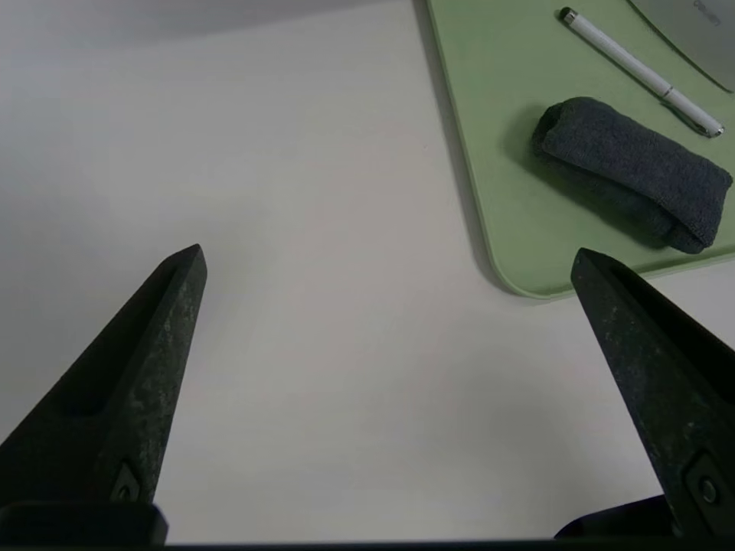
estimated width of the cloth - 5.1 cm
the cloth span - 12.5 cm
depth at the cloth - 28.9 cm
